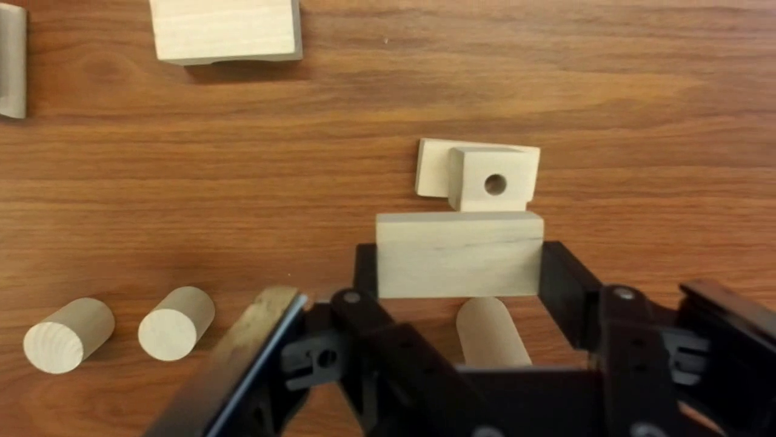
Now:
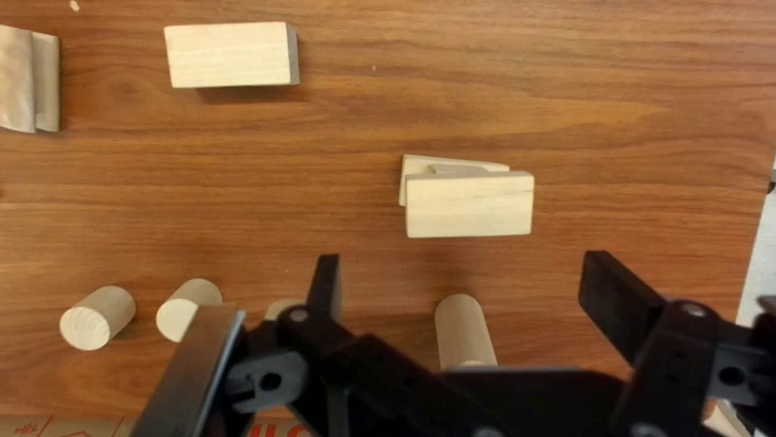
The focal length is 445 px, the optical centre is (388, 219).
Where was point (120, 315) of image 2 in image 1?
[96, 331]
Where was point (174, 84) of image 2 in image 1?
[160, 55]
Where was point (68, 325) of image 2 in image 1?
[34, 344]
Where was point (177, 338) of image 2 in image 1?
[166, 354]
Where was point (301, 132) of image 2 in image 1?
[304, 115]
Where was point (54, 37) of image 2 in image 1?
[21, 9]
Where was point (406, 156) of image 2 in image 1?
[423, 140]
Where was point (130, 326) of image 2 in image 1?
[108, 344]
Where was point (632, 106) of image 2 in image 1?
[669, 79]
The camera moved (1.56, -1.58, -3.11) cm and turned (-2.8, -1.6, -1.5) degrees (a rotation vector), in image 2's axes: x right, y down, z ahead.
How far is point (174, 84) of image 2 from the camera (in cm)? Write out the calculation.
In image 1: (160, 55)
Lens distortion: small
Corrected for the turn = (160, 55) rotated by (2.8, 1.6, 1.5) degrees = (176, 26)
Disparity in y = 26 - 84 = -58 px
Pixels from centre = 26 - 219 = -193 px
Depth = (focal length · move down - pixels from centre · move ahead) / disparity = (445 · (-1.58) - (-193) · (-3.11)) / (-58) = (-703.1 - 600.23) / (-58) = -1303.33 / (-58) = 22.5 cm
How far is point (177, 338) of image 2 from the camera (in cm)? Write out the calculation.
In image 1: (166, 354)
Lens distortion: small
Corrected for the turn = (166, 354) rotated by (2.8, 1.6, 1.5) degrees = (181, 323)
Disparity in y = 323 - 338 = -15 px
Pixels from centre = 323 - 219 = 104 px
Depth = (focal length · move down - pixels from centre · move ahead) / disparity = (445 · (-1.58) - 104 · (-3.11)) / (-15) = (-703.1 - (-323.44)) / (-15) = -379.66 / (-15) = 25.3 cm
